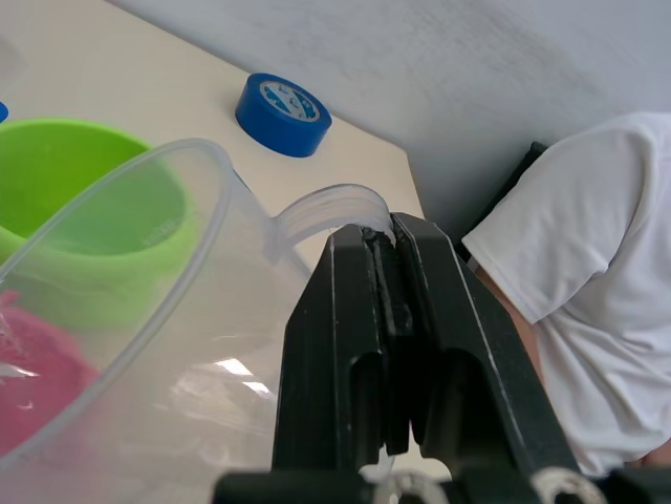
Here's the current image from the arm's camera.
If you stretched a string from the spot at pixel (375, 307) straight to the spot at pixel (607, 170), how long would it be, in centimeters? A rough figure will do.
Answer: Straight line: 58 cm.
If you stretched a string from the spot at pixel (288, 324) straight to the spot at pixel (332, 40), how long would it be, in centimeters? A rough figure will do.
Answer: Straight line: 61 cm.
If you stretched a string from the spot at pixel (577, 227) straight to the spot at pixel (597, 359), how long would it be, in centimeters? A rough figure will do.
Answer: Straight line: 21 cm.
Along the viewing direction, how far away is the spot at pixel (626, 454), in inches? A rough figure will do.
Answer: 25 in.
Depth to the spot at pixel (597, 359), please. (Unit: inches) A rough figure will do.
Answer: 23 in or so.
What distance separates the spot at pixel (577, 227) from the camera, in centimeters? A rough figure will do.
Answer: It's 53 cm away.
